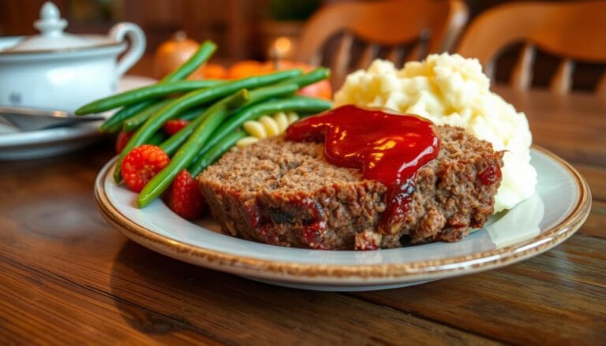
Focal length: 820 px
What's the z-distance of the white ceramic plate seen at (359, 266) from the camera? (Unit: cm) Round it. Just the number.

36

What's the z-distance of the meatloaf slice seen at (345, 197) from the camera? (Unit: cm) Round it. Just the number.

40

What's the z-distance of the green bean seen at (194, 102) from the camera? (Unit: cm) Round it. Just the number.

54

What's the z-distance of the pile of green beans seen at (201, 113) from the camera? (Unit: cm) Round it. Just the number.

56

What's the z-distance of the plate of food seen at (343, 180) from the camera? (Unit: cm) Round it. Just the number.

41

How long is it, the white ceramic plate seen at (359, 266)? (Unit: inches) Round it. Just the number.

9

